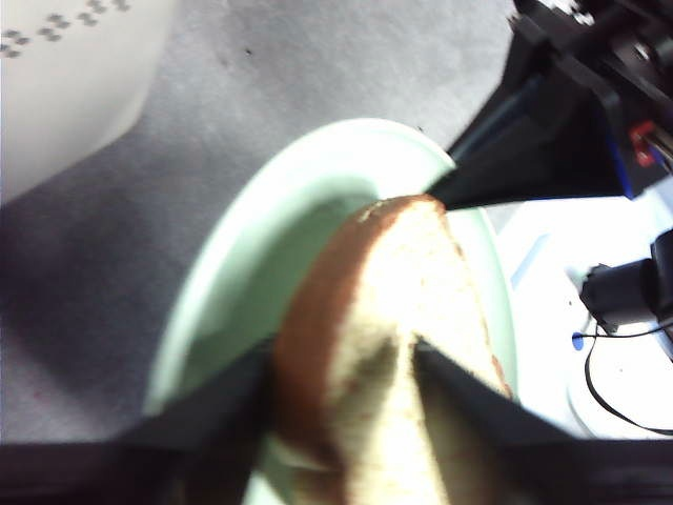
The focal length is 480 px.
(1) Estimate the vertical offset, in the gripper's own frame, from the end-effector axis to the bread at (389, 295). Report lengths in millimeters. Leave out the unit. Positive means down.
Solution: -19
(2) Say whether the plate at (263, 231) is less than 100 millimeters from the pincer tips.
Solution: Yes
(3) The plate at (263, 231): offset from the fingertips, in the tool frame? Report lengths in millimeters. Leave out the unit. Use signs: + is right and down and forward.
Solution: -24, -27, 23
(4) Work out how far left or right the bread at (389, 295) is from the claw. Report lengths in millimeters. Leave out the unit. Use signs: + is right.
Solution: 12
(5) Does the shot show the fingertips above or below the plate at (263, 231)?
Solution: Below
